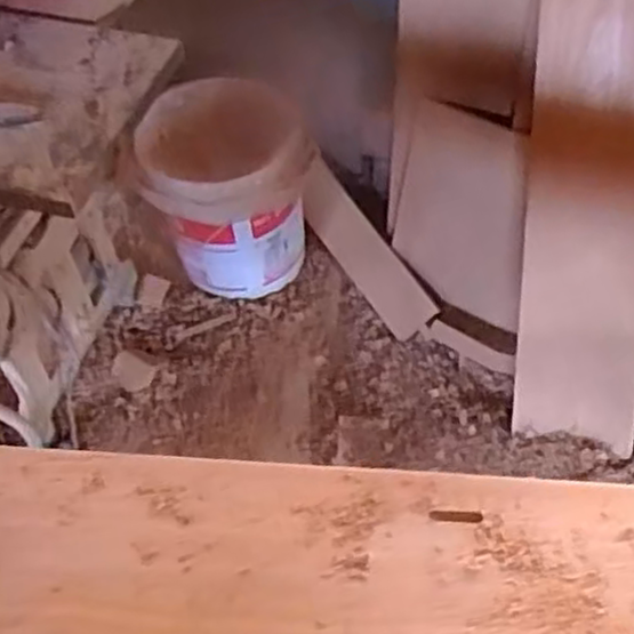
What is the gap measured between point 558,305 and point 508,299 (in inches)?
7.22

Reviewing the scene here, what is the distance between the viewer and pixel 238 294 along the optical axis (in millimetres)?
1869

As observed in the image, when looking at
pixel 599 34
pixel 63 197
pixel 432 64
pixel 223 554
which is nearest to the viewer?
pixel 223 554

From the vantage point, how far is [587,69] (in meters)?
1.28

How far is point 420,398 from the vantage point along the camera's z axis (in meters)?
1.73

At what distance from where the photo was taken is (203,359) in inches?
71.33

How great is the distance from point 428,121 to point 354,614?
1.22 meters

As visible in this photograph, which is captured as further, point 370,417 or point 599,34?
point 370,417

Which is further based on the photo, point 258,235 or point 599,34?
point 258,235

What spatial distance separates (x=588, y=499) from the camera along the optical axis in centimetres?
63.6

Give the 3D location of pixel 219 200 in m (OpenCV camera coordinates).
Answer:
(-0.176, -0.214, 1.590)

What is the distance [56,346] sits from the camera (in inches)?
63.06

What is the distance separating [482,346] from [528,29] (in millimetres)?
619

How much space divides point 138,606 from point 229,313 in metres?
1.28

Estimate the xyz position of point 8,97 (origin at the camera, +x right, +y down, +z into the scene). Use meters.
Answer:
(-0.425, -0.305, 1.229)

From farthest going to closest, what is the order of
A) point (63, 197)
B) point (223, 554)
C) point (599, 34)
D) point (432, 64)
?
point (432, 64), point (599, 34), point (63, 197), point (223, 554)

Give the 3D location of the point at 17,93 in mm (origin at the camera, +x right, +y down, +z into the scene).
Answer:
(-415, -313, 1235)

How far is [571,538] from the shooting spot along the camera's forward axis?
24.30 inches

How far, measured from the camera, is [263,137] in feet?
5.96

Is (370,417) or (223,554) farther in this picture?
(370,417)

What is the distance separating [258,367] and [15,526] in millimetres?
1159

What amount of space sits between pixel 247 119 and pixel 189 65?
10.53 inches

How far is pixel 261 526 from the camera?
64.5cm
